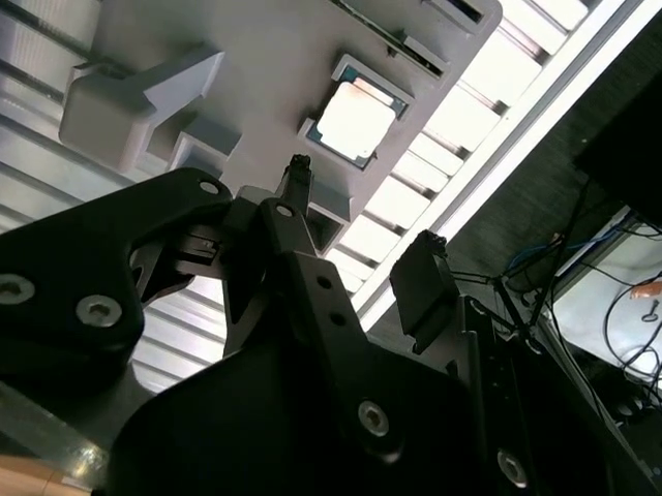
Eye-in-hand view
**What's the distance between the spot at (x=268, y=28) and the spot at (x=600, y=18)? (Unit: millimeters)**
It comes to 211mm.

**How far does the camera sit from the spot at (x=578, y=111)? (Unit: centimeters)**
Roughly 110.6cm from the viewpoint.

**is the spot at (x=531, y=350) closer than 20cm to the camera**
yep

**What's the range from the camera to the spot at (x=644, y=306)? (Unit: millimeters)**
Roughly 1297mm.

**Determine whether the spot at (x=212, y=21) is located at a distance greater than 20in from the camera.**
nope

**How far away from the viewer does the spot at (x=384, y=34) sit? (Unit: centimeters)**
Looks like 24.3cm.

